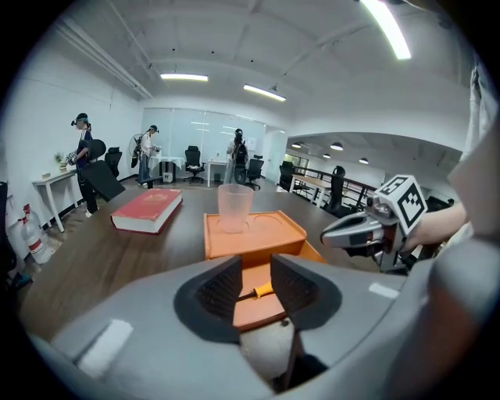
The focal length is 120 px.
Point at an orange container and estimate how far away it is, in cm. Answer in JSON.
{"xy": [268, 233], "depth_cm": 27.6}
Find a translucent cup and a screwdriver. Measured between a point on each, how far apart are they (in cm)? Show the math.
Translucent cup: pixel (235, 198), depth: about 22.3 cm
Screwdriver: pixel (266, 289), depth: about 18.7 cm
Gap across the image: about 18.2 cm
Depth gap = 22.3 - 18.7 = 3.6 cm
Straight-line distance = sqrt(gap across the image^2 + depth gap^2) = sqrt(18.2^2 + 3.6^2) = 18.6 cm
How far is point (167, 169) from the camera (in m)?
3.053
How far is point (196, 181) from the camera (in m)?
3.351
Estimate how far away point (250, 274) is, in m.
0.226
